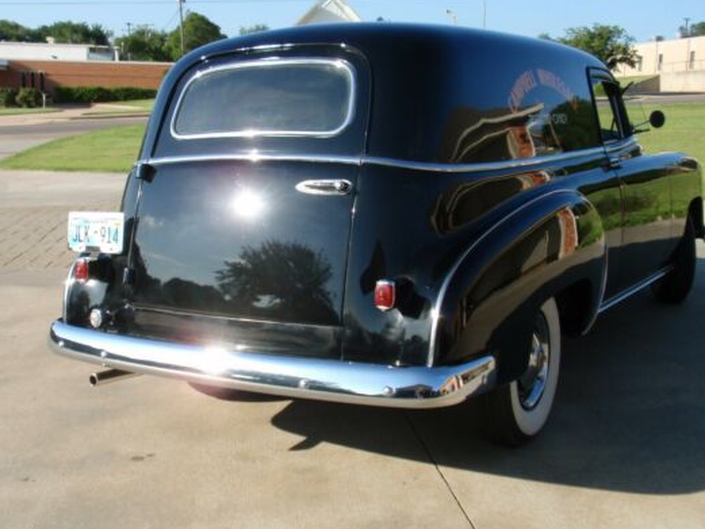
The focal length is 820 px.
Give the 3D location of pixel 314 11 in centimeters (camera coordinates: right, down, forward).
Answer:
(-35, -233, 751)

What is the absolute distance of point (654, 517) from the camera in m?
3.05

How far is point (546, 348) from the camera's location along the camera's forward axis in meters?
3.79

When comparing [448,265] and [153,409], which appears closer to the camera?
[448,265]

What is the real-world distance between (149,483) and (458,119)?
6.43 ft

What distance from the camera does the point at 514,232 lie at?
3.27m

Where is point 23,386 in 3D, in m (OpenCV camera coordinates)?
(-1.79, 0.66, 4.45)

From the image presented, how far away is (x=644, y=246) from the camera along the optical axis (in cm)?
492

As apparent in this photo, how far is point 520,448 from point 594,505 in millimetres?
527

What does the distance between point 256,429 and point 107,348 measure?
0.84 m

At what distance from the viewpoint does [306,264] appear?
3.25 meters

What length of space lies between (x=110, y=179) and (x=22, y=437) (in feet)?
35.0

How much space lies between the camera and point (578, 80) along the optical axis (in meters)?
4.63

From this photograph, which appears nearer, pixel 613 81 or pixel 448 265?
pixel 448 265

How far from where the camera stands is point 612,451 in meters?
3.60

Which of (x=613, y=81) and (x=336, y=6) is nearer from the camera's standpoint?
(x=613, y=81)

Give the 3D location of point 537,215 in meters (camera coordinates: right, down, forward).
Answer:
(0.77, -0.20, 3.44)

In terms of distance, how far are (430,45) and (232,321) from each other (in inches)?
56.1

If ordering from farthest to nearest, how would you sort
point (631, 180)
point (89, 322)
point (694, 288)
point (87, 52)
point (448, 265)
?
point (87, 52), point (694, 288), point (631, 180), point (89, 322), point (448, 265)

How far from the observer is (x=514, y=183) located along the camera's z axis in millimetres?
3609

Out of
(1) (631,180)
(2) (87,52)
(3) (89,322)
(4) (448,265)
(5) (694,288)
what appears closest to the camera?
(4) (448,265)

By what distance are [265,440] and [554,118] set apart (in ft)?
7.04

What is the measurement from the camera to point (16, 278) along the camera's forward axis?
7.00 m
